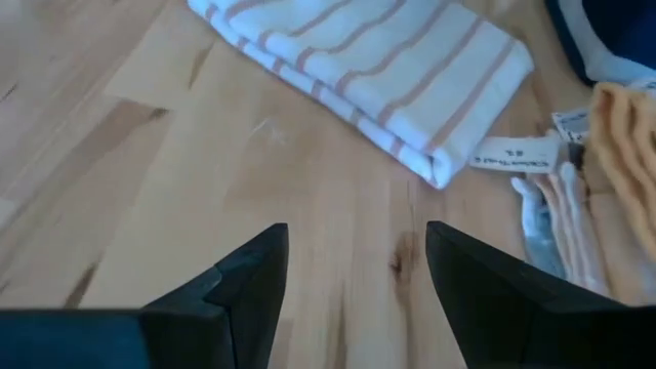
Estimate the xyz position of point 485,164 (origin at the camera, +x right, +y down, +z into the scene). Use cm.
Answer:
(10.5, -1.4, 21.7)

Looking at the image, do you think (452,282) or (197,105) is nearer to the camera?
(452,282)

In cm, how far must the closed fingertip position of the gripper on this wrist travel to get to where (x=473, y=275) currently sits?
4.0

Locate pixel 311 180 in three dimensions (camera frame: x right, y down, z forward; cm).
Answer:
(-0.9, -0.3, 18.9)

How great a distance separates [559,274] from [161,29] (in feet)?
0.975

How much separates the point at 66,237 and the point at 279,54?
16.1 cm

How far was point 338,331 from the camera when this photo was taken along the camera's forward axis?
14.8 cm

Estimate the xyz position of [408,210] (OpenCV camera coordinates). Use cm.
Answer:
(4.8, 1.5, 19.2)

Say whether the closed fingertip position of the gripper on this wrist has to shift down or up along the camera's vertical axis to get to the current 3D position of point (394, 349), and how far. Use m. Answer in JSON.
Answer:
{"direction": "down", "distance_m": 0.056}

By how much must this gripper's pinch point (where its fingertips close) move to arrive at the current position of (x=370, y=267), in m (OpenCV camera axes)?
(0.012, 0.023, 0.060)

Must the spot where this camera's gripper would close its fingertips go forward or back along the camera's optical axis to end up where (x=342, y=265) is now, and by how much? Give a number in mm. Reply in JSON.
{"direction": "forward", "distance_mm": 56}

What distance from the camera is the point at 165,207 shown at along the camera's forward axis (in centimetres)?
16.2

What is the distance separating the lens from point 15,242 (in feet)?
0.457

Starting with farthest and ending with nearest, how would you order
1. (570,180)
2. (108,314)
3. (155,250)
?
(570,180) → (155,250) → (108,314)

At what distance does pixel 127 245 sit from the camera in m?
0.148

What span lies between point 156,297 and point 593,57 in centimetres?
39.5

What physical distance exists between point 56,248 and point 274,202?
3.81 inches

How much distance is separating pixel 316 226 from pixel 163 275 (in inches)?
2.94

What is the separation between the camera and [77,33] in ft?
0.692

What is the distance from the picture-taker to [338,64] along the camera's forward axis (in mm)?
220

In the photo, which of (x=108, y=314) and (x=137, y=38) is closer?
(x=108, y=314)

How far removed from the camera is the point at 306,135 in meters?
0.206

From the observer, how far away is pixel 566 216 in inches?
7.53

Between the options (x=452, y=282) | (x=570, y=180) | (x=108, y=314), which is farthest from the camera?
(x=570, y=180)

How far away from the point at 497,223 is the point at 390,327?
98 millimetres

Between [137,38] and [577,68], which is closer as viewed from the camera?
[137,38]

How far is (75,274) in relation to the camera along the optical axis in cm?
13.8
